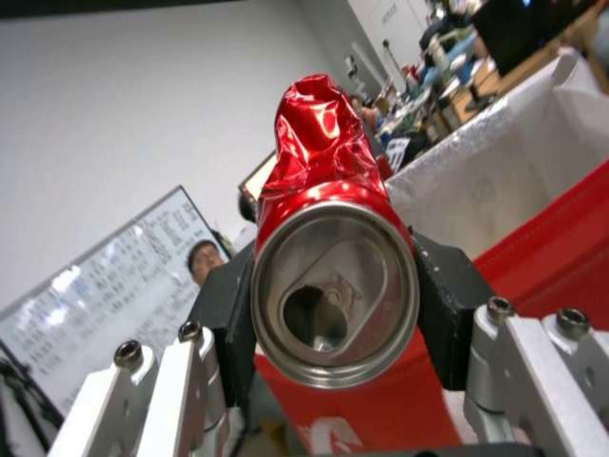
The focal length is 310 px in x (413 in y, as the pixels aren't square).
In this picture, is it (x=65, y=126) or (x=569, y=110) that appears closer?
(x=569, y=110)

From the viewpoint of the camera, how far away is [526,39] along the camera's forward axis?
4.055ft

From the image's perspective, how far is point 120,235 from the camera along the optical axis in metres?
2.179

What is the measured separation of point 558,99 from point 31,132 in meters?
2.683

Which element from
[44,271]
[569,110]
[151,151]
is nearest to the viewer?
[569,110]

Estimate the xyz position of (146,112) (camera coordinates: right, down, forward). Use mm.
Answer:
(-1329, -767, 2616)

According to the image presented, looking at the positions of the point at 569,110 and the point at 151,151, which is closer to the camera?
the point at 569,110

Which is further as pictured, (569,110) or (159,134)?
(159,134)

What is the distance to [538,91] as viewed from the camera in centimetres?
27.7

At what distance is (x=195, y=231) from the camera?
2.576m

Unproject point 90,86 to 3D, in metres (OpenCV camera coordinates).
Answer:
(-1.630, -0.841, 2.357)

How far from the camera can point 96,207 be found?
2.136 metres

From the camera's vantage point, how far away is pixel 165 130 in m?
2.689

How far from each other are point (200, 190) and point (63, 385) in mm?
1440

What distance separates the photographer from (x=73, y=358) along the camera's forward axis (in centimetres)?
181.5

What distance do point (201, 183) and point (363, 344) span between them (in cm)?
285.5

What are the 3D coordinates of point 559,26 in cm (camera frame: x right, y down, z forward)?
(99.6, -60.2, 119.0)

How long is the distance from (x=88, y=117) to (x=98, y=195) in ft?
1.577

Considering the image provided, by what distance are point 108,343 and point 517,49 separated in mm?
2483

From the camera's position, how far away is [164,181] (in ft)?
8.317

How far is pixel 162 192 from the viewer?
249.5 centimetres

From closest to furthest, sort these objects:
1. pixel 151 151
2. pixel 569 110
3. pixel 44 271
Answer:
1. pixel 569 110
2. pixel 44 271
3. pixel 151 151

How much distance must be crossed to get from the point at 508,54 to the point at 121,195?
243.4cm
